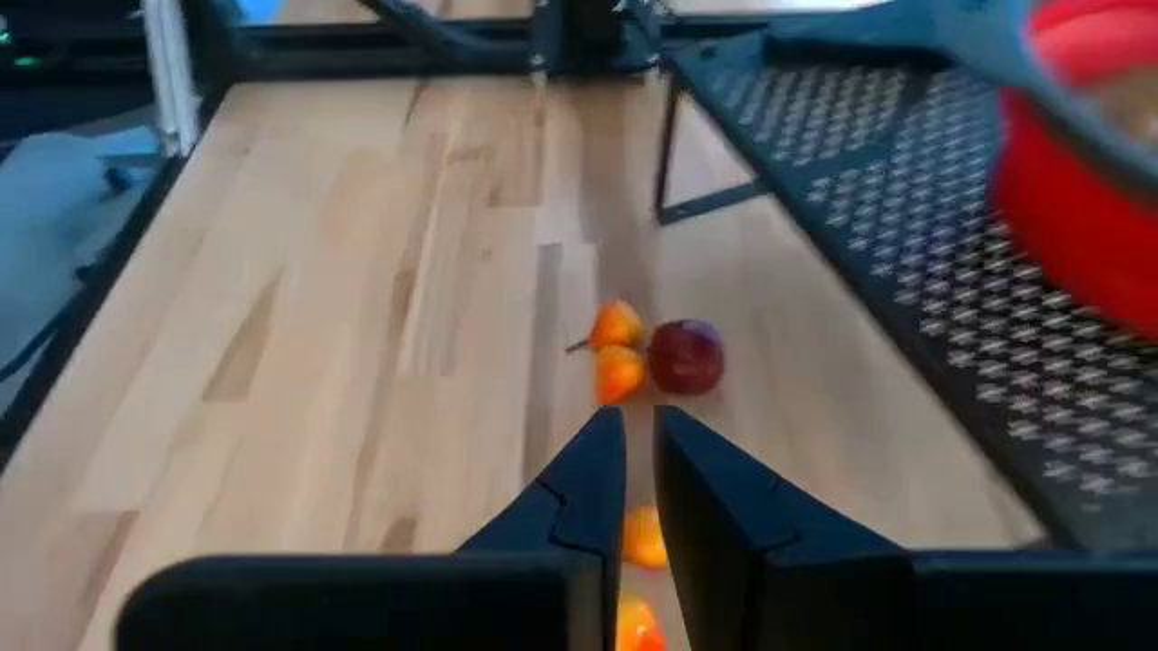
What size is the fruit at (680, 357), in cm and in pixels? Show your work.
Real span ≈ 4.4 cm
Edges: (648, 357), (722, 357)
Span in pixels = 722 - 648 = 74 px
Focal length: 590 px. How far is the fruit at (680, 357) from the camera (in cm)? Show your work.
Distance = focal length × real span / span in pixels = 590 × 4.4 / 74 = 35.1 cm
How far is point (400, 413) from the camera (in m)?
0.367
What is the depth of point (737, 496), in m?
0.070
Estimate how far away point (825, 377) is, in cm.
37.5
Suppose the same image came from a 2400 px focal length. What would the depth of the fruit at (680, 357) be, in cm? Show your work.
Distance = focal length × real span / span in pixels = 2400 × 4.4 / 74 = 142.7 cm
